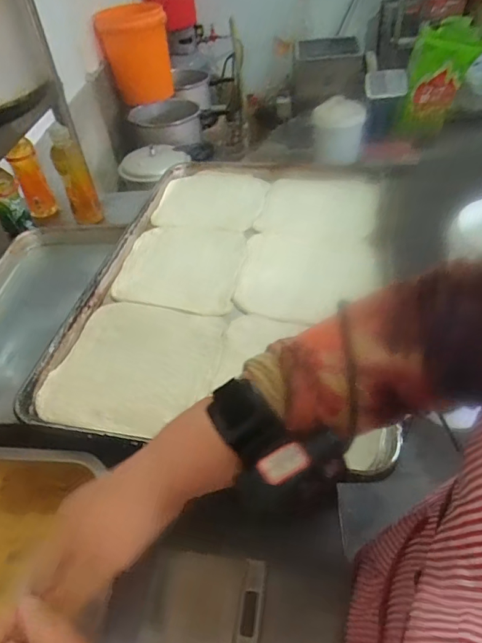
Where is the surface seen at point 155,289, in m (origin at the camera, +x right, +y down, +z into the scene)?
(-0.121, -0.045, 0.623)

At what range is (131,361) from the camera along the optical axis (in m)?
0.540

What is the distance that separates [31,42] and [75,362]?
61.3 cm

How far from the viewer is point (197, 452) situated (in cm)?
28.6

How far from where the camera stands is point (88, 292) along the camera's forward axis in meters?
0.609

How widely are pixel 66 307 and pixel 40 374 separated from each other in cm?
21.3

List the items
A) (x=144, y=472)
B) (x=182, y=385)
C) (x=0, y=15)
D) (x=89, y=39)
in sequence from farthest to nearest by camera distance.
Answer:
(x=89, y=39) → (x=0, y=15) → (x=182, y=385) → (x=144, y=472)

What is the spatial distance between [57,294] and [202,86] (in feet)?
7.104

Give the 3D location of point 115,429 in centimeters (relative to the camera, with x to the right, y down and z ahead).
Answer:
(-13.3, 11.4, 46.6)

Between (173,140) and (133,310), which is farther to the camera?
(173,140)

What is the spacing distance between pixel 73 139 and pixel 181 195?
0.373m

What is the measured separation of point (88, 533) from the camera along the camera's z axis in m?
0.272

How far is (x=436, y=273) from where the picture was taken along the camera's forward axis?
0.283 metres

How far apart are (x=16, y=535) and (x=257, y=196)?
61.0cm

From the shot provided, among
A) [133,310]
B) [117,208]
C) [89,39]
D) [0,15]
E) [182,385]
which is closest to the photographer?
[182,385]

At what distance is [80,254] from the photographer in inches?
30.32

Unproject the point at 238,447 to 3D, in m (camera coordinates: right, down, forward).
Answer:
(-0.001, 0.082, 0.286)

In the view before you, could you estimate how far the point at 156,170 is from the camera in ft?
5.658

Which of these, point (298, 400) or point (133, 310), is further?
point (133, 310)

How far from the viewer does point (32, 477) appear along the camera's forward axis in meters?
0.486

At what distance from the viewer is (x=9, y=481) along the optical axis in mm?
487

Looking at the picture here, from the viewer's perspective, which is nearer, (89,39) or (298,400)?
(298,400)

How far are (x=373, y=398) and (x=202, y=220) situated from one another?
514mm
